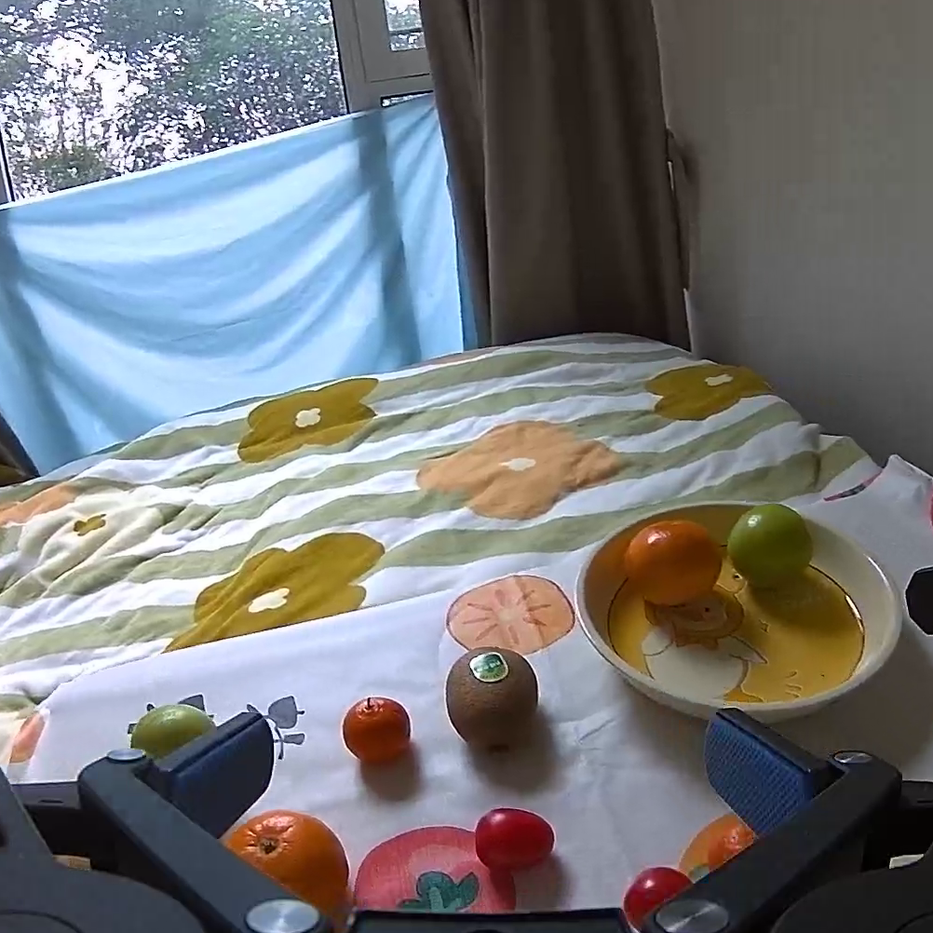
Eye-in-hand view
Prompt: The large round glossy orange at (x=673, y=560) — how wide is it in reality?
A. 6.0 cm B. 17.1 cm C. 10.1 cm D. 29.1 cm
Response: A.

